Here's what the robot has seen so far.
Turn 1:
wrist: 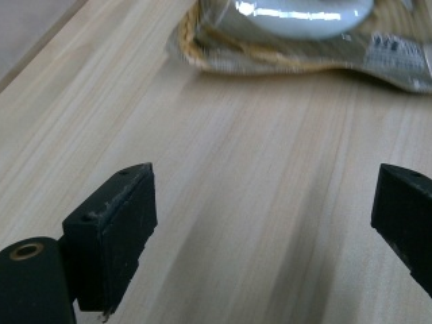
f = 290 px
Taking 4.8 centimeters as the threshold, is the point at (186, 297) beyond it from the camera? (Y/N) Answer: Y.
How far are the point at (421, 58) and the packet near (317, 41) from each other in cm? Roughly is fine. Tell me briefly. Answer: Estimated: 6 centimeters.
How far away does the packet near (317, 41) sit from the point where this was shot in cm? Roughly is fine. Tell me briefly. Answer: Approximately 15 centimeters.
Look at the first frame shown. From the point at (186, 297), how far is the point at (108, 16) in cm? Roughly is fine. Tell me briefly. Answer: Roughly 17 centimeters in a straight line.
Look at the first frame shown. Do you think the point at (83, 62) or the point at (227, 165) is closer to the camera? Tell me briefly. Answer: The point at (227, 165), it seems.
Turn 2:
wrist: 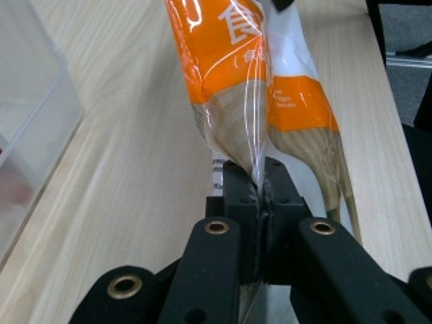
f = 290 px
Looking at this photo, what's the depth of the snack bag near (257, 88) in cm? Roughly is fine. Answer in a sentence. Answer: It's roughly 11 centimeters from the lens.
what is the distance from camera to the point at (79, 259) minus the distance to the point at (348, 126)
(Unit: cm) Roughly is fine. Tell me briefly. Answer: Approximately -5 centimeters.
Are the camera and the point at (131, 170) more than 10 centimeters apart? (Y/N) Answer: Y.
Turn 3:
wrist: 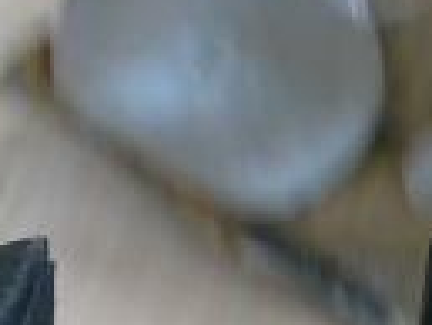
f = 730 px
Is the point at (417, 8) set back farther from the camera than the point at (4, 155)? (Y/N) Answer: N.
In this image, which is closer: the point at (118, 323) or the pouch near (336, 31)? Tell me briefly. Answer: The pouch near (336, 31), it seems.
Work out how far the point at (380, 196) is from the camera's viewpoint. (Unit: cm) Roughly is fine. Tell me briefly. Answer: Roughly 19 centimeters.
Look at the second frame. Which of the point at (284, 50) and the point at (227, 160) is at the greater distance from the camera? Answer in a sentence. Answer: I'd go with the point at (284, 50).
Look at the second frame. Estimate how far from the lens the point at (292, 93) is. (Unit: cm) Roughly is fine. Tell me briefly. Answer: Close to 14 centimeters.
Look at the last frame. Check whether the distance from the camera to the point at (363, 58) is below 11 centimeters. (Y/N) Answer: N.
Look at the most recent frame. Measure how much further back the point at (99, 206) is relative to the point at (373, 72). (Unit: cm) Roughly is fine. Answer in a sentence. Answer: The point at (99, 206) sits 8 centimeters further back.
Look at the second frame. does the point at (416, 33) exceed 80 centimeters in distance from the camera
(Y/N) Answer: Y.
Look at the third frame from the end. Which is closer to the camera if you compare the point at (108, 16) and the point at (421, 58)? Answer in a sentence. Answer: The point at (421, 58) is closer to the camera.
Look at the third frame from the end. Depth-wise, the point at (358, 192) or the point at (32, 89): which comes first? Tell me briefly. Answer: Going with the point at (358, 192).
